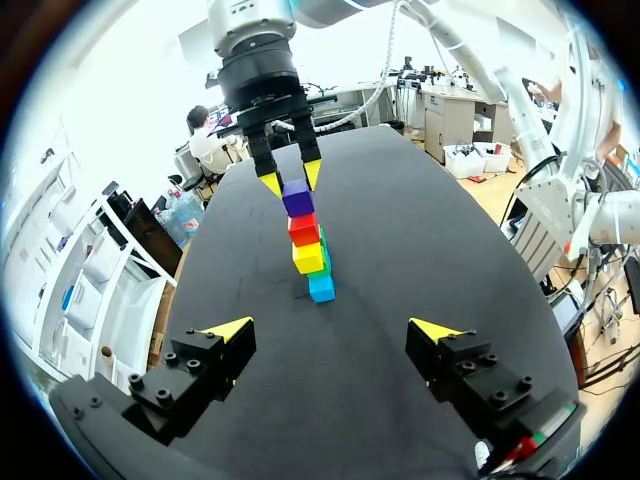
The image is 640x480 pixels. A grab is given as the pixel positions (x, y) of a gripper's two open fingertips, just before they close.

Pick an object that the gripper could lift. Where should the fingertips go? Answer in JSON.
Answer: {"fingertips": [[291, 254], [297, 206]]}

